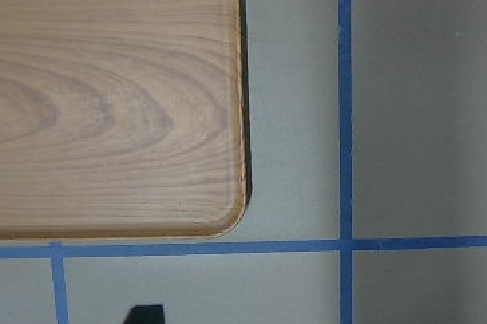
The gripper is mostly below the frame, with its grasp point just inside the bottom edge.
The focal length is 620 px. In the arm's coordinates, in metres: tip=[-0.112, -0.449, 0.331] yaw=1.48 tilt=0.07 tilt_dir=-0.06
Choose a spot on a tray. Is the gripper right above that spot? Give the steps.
Tray: at (59, 101)
Going straight down, the gripper lands at: (316, 92)
Offset right in the image ≈ -0.205 m
Offset up in the image ≈ -0.003 m
Image right, in the arm's axes = (cos(yaw), sin(yaw)) = (cos(1.48), sin(1.48)) = (0.091, 0.996)
Image up, in the arm's axes = (-sin(yaw), cos(yaw)) = (-0.996, 0.091)
Move = offset right * image right + offset up * image up = -0.205 * (0.091, 0.996) + (-0.003) * (-0.996, 0.091) = (-0.016, -0.204) m
Target = tip + move = (-0.112, -0.449) + (-0.016, -0.204) = (-0.128, -0.653) m
Length of the move = sqrt((-0.016)^2 + (-0.204)^2) = 0.205 m
Lined up (within 0.02 m)? 0.205 >= 0.02, so no
